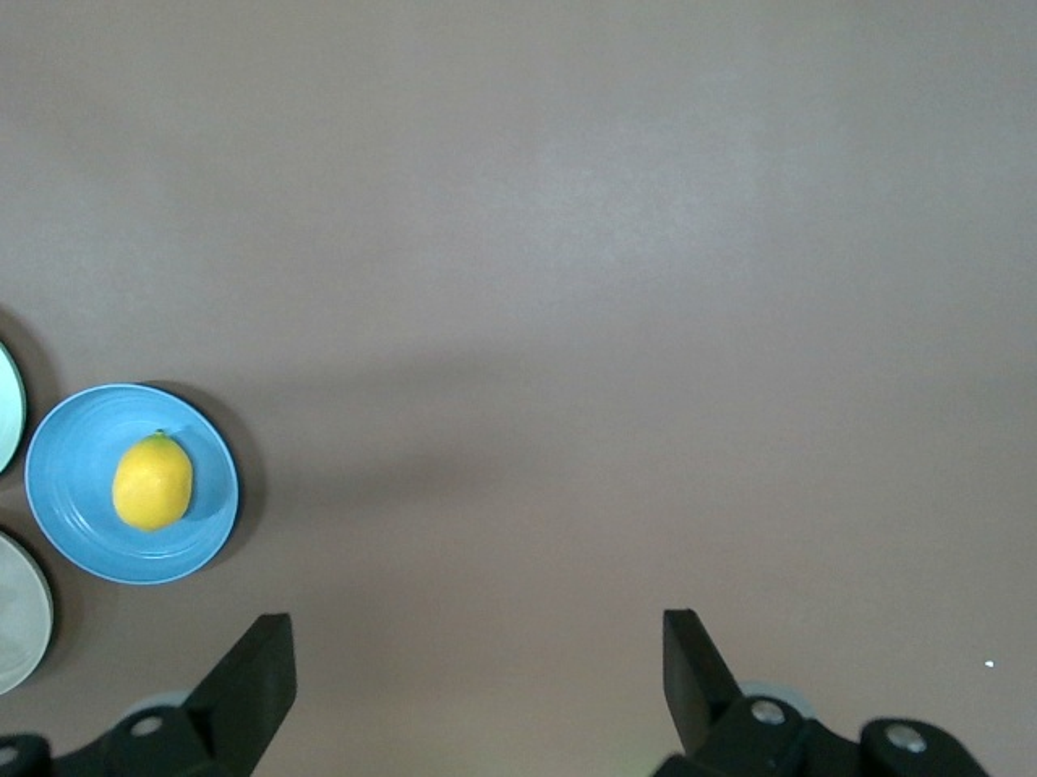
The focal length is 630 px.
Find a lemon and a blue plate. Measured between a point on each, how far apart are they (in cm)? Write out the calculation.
Lemon: pixel (153, 473), depth ≈ 54.8 cm
Blue plate: pixel (85, 436), depth ≈ 58.6 cm
Difference in the image plane ≈ 9.3 cm
Depth difference = 58.6 - 54.8 = 3.8 cm
Total distance = √(difference in the image plane² + depth difference²) = √(9.3² + 3.8²) = 10.0 cm
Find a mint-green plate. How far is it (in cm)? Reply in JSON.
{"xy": [12, 392], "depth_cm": 57.0}
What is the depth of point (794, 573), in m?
0.633
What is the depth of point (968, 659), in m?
0.651
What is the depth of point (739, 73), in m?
0.552
